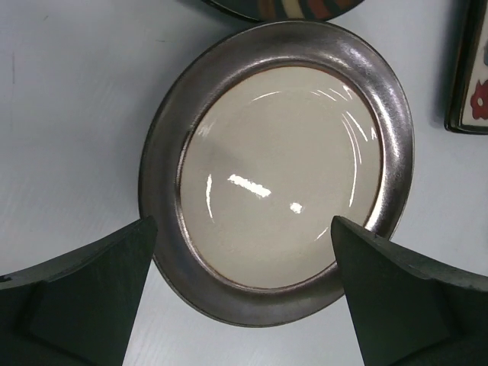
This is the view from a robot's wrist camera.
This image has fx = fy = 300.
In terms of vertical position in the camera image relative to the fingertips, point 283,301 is further down.
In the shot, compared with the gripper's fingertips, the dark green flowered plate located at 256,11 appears higher.
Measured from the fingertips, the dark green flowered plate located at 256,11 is 12.8 cm away.
